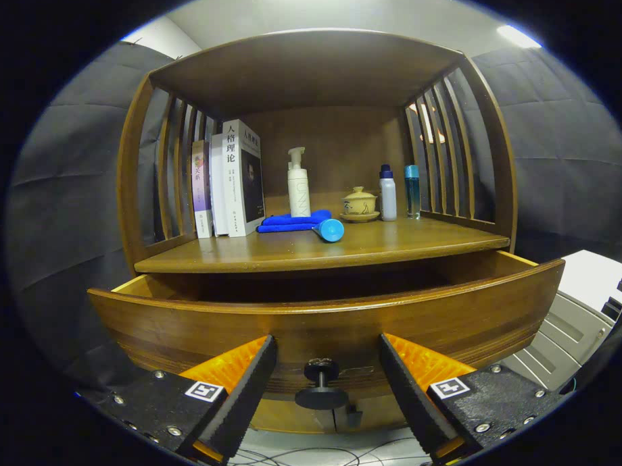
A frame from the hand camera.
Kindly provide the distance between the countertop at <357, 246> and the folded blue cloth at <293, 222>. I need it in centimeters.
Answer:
18.5 cm
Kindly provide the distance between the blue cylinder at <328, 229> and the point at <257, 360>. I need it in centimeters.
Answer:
23.0 cm
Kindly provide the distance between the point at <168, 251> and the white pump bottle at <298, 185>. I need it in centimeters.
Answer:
29.7 cm
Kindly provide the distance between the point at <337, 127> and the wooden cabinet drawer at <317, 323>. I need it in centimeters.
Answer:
57.0 cm
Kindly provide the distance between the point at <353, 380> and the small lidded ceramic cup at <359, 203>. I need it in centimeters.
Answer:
38.2 cm
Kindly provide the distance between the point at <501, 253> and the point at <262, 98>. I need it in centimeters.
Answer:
60.5 cm
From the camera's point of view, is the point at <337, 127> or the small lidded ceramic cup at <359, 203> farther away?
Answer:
the point at <337, 127>
